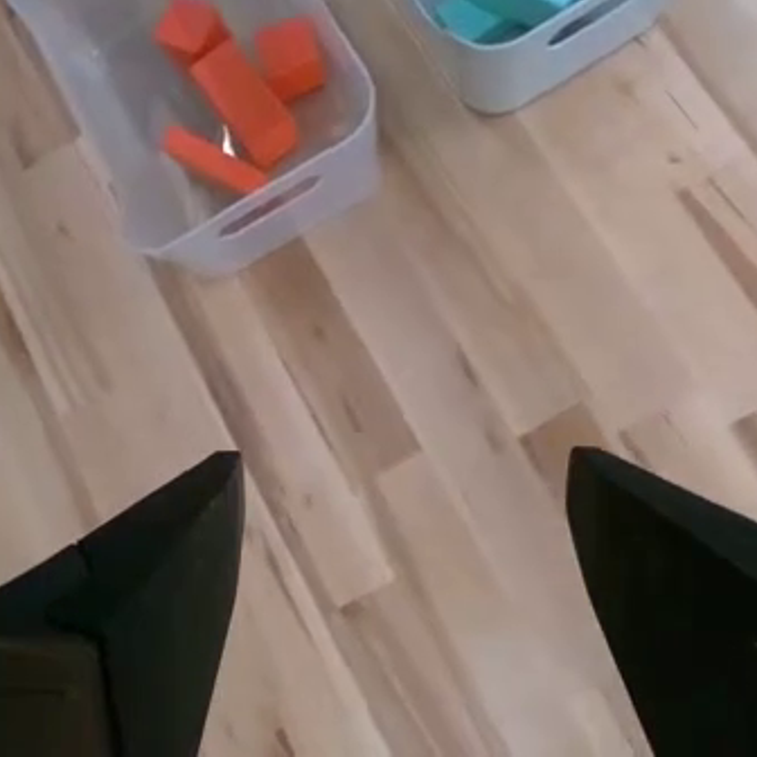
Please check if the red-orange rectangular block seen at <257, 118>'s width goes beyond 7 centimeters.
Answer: no
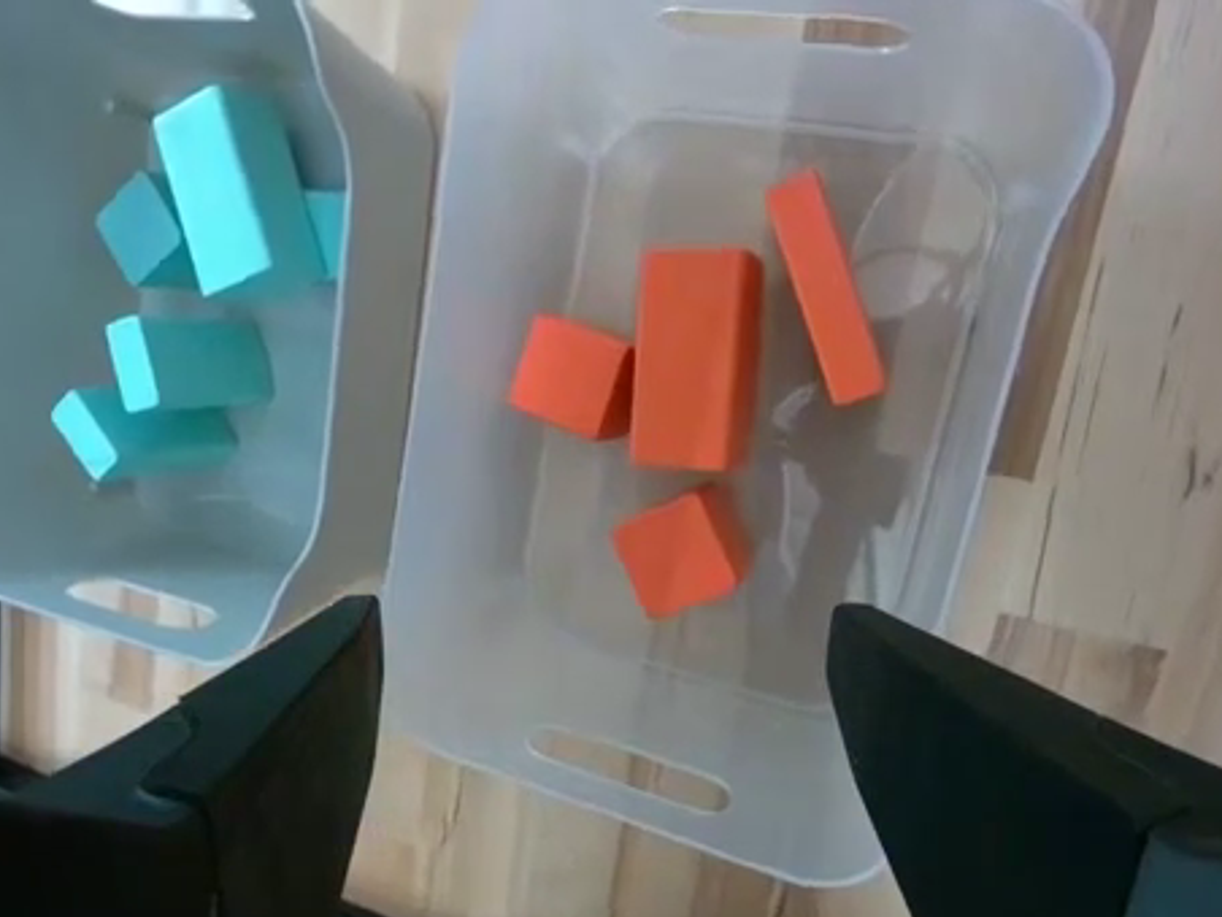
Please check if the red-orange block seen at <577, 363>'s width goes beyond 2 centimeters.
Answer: yes
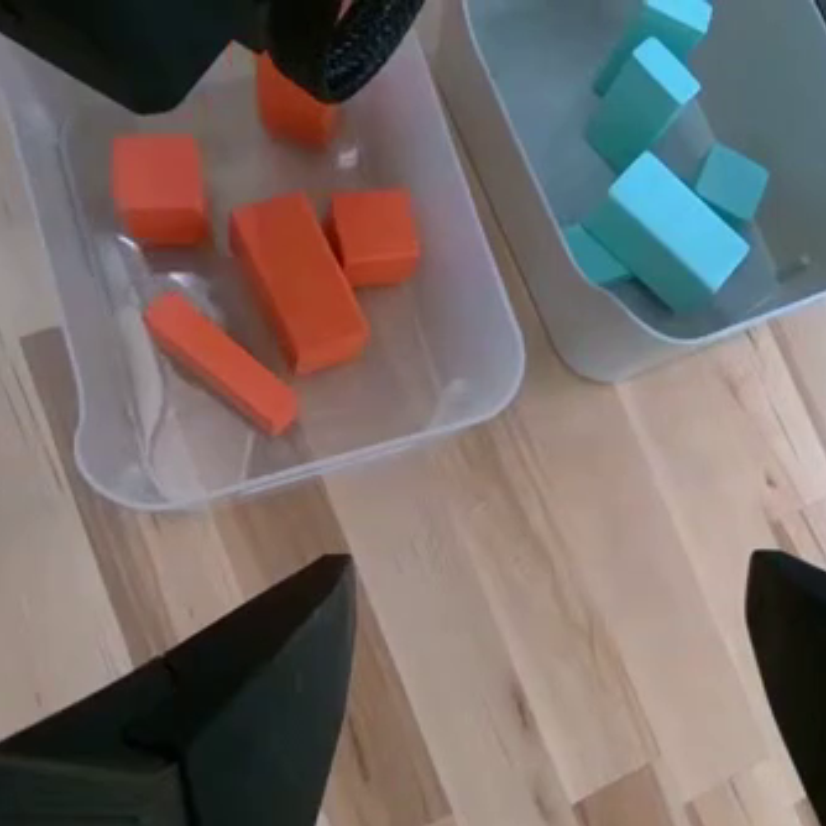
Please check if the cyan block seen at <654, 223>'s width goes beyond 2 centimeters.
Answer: yes
